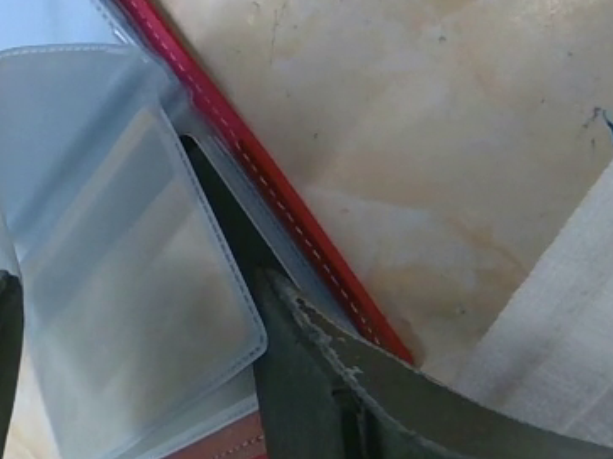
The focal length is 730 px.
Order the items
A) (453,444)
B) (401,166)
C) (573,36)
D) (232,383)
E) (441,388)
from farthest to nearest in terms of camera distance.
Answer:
(232,383), (401,166), (573,36), (441,388), (453,444)

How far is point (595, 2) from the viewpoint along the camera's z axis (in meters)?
0.112

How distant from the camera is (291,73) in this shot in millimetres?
141

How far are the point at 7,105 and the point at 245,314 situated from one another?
0.236 ft

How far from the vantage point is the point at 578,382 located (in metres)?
0.121

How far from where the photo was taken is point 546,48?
118 millimetres

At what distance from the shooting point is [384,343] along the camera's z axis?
0.147 m

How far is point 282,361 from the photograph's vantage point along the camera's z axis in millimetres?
121

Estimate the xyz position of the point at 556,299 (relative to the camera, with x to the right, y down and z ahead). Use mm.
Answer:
(37, 10, 122)

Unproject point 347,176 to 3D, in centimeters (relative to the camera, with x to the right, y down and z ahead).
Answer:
(0.7, -1.0, 14.3)

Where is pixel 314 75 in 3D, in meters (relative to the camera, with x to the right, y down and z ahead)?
(0.001, -0.029, 0.139)

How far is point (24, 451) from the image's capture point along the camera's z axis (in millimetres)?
244

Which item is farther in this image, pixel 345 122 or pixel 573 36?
pixel 345 122

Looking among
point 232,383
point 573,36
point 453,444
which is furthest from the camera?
point 232,383

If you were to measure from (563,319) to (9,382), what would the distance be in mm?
93

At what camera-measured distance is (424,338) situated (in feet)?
0.475

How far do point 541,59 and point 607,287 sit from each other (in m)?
0.035

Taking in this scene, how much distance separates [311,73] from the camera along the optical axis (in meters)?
0.139

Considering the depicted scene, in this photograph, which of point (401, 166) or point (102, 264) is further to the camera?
point (102, 264)

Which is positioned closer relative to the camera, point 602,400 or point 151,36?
point 602,400

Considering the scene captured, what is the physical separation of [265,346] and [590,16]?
7.4 cm

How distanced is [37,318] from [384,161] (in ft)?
0.313

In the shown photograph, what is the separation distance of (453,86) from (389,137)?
1.5cm
